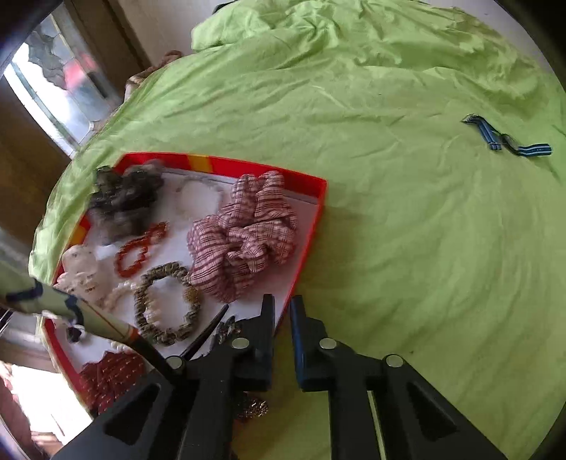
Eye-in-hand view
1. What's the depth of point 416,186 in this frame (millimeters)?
roughly 160mm
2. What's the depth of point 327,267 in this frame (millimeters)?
roughly 148mm
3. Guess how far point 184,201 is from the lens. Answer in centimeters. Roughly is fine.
roughly 19cm
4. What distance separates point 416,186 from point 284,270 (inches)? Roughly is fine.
roughly 5in
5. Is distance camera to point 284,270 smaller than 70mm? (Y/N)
N
